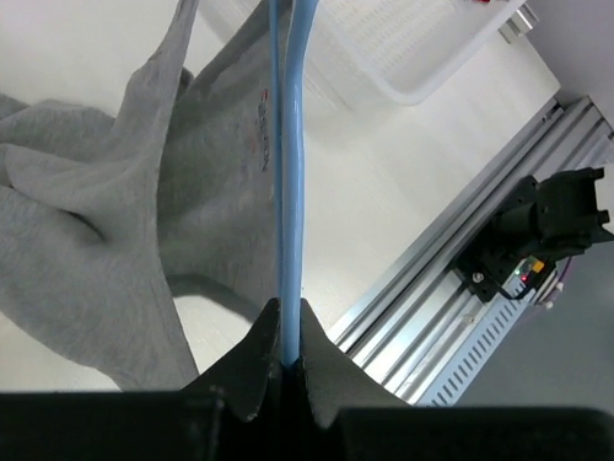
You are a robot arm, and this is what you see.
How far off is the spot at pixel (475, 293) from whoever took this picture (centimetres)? 59.5 centimetres
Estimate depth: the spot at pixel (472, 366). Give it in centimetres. 57.4 centimetres
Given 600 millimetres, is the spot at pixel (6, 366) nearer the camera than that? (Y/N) Y
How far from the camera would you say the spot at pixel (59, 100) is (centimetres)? 44.8 centimetres
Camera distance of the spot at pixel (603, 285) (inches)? 27.6 inches
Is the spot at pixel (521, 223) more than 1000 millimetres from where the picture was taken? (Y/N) N
